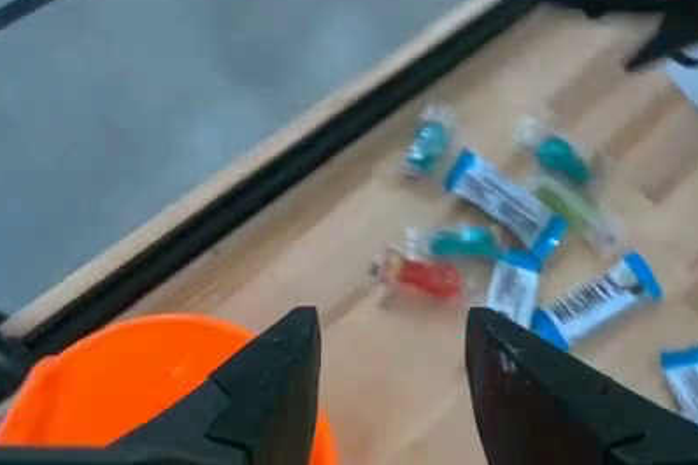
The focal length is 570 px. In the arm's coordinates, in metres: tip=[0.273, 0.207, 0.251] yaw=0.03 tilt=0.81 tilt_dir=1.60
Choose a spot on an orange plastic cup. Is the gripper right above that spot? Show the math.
Orange plastic cup: at (95, 390)
Where the gripper would land: (365, 460)
Offset right in the picture: about -0.129 m
Offset up in the picture: about 0.022 m
Picture right, in the arm's axes = (cos(yaw), sin(yaw)) = (cos(0.03), sin(0.03)) = (1.000, 0.030)
Picture up, in the arm's axes = (-sin(yaw), cos(yaw)) = (-0.030, 1.000)
Move = offset right * picture right + offset up * picture up = -0.129 * (1.000, 0.030) + 0.022 * (-0.030, 1.000) = (-0.130, 0.018) m
Target = tip + move = (0.273, 0.207) + (-0.130, 0.018) = (0.143, 0.225) m
Distance to move = sqrt((-0.130)^2 + 0.018^2) = 0.131 m
Lined up (within 0.02 m)? 0.131 >= 0.02, so no
